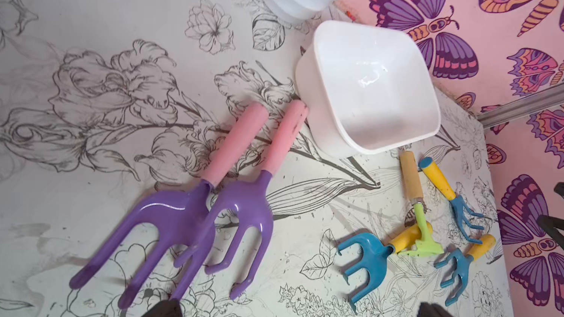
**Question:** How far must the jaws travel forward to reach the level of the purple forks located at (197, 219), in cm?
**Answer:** 12.4 centimeters

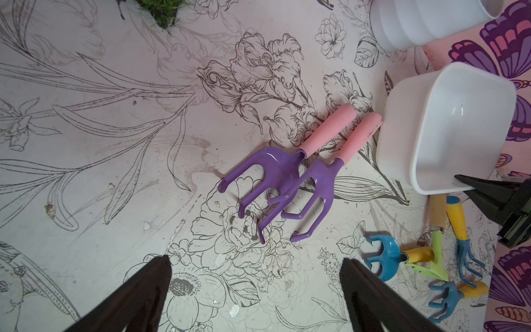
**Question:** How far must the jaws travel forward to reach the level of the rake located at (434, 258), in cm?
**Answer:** 15.5 centimeters

